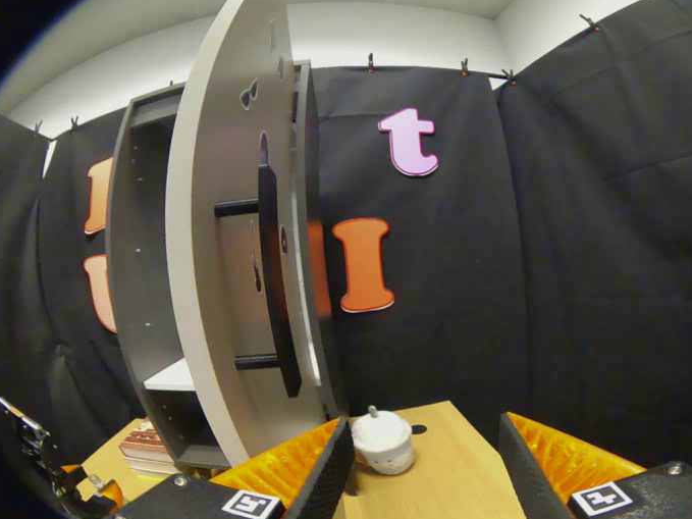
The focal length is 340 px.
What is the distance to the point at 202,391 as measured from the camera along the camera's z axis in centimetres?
13.4

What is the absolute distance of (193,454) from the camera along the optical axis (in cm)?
49.0

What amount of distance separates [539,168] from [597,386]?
0.804 meters

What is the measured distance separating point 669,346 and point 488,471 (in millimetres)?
553

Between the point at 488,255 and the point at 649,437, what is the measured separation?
2.662ft

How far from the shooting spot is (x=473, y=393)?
0.872 meters

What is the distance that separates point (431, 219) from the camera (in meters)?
0.899

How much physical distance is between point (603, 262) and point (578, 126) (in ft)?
1.501

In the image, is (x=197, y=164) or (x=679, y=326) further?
(x=679, y=326)

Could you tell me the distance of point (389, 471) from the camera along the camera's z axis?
1.703 ft

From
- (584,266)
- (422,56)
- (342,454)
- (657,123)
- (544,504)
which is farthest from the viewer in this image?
(422,56)

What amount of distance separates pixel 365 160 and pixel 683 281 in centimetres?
91.4

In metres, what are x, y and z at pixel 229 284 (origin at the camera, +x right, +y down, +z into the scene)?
(-0.068, 0.016, 0.180)

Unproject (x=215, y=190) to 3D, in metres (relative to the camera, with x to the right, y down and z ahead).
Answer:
(-0.074, -0.043, 0.167)

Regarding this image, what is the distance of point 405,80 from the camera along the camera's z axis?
35.98 inches

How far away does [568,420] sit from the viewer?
29.30 inches

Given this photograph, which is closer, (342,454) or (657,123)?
(342,454)

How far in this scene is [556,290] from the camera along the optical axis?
0.824m

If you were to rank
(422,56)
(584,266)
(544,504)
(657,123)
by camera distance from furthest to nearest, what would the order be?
(422,56) > (584,266) > (657,123) > (544,504)

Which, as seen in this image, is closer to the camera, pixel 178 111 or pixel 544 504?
pixel 544 504

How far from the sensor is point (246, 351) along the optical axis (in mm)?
185

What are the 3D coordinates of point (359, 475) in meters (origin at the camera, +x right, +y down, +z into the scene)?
(-0.003, 0.511, 0.545)

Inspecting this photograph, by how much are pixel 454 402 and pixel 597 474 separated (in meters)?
0.951
